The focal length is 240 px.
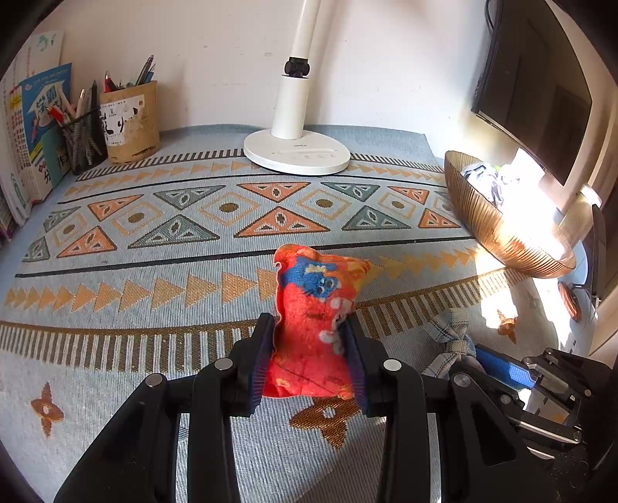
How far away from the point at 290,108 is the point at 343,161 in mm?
112

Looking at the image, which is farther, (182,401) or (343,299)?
(343,299)

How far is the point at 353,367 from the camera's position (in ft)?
0.295

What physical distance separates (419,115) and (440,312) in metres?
0.455

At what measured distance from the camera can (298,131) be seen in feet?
1.075

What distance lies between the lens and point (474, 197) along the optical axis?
20.5 centimetres

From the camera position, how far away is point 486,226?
0.208 m

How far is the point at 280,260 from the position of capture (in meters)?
0.131

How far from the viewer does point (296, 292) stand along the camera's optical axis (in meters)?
0.119

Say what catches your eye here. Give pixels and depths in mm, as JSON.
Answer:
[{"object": "pen holder", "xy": [133, 124], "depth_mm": 228}, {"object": "patterned cloth", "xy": [155, 240], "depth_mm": 177}]

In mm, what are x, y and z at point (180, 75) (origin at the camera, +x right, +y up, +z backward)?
(-206, 298, -260)

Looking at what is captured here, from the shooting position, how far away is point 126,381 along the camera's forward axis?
98 mm

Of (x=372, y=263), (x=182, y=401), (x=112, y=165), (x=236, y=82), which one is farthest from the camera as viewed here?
(x=236, y=82)

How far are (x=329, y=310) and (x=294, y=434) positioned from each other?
72 mm

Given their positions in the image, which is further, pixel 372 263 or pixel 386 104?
pixel 386 104

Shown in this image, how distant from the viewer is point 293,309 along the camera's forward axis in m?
0.115

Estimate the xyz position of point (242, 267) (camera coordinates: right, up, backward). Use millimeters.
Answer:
(-48, -7, -174)

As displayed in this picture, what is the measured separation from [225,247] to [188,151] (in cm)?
22.1
